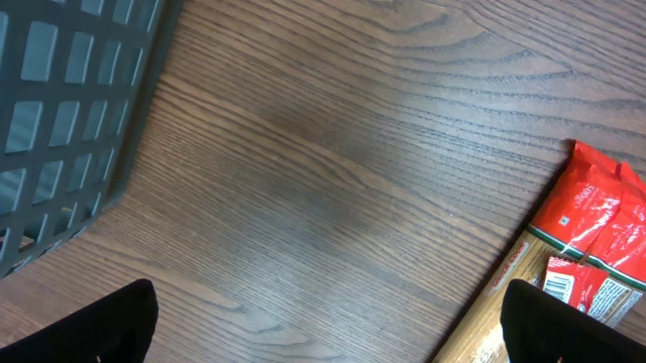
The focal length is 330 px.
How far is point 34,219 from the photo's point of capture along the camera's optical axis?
185 millimetres

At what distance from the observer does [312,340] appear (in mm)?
295

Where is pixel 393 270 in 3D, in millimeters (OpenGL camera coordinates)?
(57, -73, -271)

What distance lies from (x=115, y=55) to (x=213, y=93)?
0.078 m

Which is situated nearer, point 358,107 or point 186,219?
point 358,107

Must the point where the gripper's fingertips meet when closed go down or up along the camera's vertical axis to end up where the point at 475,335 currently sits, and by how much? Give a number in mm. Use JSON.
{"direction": "down", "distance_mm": 83}

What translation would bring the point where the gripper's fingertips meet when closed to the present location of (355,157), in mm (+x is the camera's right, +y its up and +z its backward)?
(25, 53, -162)

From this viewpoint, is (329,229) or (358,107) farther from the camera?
(329,229)

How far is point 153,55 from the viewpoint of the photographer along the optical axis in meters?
0.242

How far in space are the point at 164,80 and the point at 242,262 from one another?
0.548 ft

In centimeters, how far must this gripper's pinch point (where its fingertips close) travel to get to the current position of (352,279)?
19.1

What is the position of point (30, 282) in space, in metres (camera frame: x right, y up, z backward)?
(-0.296, -0.101, -0.326)

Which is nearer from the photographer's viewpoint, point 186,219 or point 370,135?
point 370,135

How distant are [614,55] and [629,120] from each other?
0.046m

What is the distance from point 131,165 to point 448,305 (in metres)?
0.296

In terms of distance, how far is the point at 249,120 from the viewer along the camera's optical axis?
26.3 cm

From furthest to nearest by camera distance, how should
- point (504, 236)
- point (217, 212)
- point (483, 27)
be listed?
1. point (217, 212)
2. point (504, 236)
3. point (483, 27)

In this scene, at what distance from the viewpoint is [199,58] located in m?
0.259

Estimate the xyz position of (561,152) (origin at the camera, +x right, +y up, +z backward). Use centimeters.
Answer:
(17.3, 2.2, -23.6)

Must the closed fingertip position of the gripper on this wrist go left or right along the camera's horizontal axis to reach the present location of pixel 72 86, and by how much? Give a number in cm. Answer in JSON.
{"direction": "left", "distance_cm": 13.0}

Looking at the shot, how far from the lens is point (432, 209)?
0.843ft

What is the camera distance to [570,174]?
22.4 cm

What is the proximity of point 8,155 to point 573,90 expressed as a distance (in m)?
0.333

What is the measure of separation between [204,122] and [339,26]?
131 mm

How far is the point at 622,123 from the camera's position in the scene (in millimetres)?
227

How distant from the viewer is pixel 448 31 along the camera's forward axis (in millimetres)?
231

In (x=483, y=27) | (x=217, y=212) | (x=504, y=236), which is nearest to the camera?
(x=483, y=27)
